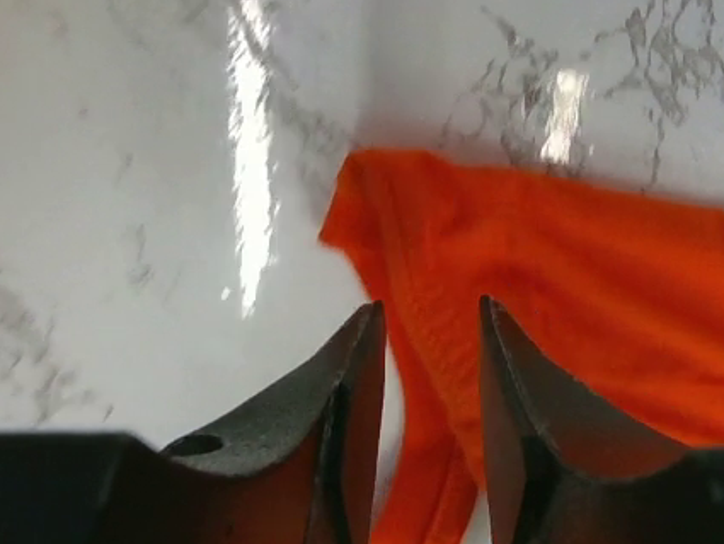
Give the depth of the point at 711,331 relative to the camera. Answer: 18.5 cm.
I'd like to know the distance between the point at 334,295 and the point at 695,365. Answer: 10.8 cm.
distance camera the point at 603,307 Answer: 18.3 cm.
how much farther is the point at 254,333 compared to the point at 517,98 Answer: 3.8 cm.
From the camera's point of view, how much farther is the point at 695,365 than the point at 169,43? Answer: 2.6 cm.
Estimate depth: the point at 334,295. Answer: 19.6 cm.
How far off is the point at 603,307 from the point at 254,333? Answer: 10.2 cm.
